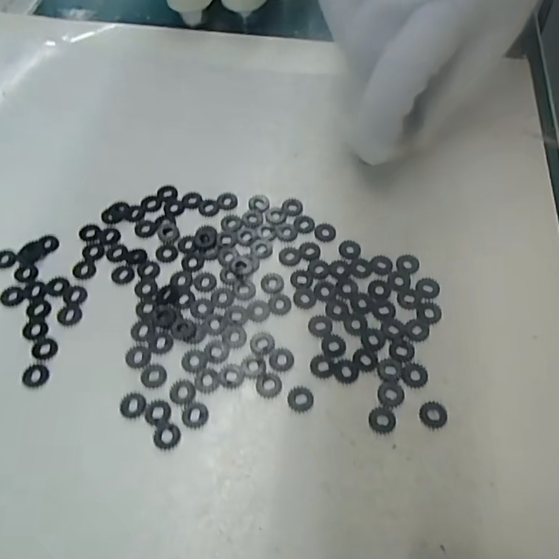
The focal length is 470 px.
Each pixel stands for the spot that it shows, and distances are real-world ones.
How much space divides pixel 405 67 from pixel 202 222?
118 millimetres

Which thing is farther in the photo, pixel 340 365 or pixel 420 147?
pixel 420 147

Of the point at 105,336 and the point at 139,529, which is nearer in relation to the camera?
the point at 139,529

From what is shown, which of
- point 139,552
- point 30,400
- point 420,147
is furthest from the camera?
point 420,147

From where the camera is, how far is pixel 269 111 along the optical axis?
27.8cm

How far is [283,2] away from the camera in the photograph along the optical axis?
0.315 meters

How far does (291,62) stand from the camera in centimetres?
30.1

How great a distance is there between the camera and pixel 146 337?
0.206m

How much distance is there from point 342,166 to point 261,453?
0.504 ft

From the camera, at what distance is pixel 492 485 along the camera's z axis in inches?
6.90

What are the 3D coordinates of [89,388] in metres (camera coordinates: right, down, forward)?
(-0.080, 0.046, 0.196)

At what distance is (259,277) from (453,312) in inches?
3.55

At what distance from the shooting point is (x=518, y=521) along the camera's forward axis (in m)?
0.170

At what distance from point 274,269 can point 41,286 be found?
0.360ft

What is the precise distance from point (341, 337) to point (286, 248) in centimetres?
5.2

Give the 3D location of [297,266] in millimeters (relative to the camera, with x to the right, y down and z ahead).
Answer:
(9, -7, 226)

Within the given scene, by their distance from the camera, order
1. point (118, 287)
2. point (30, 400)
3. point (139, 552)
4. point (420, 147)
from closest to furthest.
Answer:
point (139, 552), point (30, 400), point (118, 287), point (420, 147)

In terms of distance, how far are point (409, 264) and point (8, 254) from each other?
195 mm

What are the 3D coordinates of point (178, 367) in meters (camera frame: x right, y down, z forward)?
(-0.043, 0.038, 0.200)

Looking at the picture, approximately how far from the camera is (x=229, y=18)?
1.028 feet

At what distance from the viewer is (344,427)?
0.188 meters

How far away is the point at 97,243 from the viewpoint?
231 millimetres
